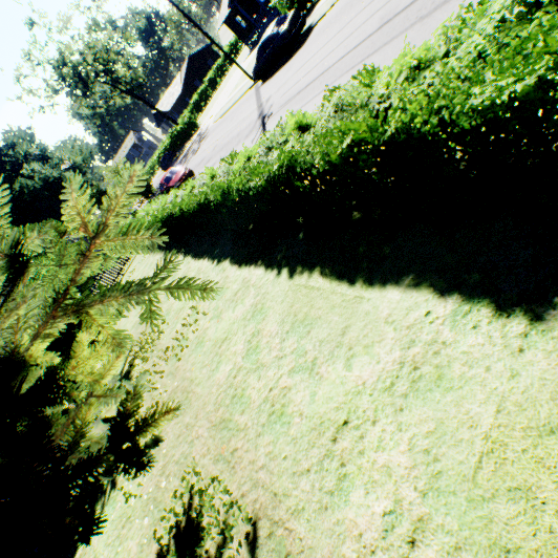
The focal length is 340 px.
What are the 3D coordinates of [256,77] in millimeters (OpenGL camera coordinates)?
(-1499, 13210, -21484)

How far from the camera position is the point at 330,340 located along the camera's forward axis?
4.94 m

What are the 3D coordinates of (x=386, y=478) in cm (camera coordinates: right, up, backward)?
(105, -196, -340)

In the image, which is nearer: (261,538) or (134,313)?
(261,538)

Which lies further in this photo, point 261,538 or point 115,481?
point 115,481

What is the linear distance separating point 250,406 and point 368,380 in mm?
2352

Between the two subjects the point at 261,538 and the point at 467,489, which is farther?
the point at 261,538

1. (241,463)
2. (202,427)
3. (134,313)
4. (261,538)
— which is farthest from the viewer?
(134,313)

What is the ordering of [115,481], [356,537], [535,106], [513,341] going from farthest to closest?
1. [115,481]
2. [356,537]
3. [513,341]
4. [535,106]

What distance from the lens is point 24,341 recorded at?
2.69m

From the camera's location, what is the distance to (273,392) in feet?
17.6

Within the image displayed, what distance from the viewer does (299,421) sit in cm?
464

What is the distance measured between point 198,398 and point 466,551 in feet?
17.9

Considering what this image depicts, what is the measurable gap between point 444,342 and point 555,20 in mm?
2771

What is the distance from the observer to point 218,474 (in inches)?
212

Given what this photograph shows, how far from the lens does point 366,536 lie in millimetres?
3283

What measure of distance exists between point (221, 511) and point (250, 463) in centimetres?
78

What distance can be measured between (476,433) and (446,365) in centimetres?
67

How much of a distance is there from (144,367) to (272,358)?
22.0 feet

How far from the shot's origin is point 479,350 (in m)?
3.32

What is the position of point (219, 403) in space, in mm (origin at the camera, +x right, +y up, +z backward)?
(-1132, -2345, -6394)

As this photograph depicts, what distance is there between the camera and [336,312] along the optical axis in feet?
16.9

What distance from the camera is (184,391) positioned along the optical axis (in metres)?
7.81
